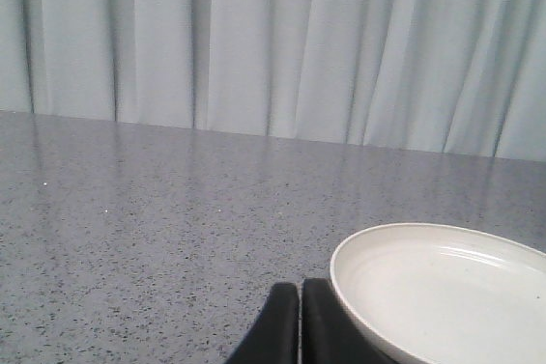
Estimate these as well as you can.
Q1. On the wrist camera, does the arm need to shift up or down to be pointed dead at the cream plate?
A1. Down.

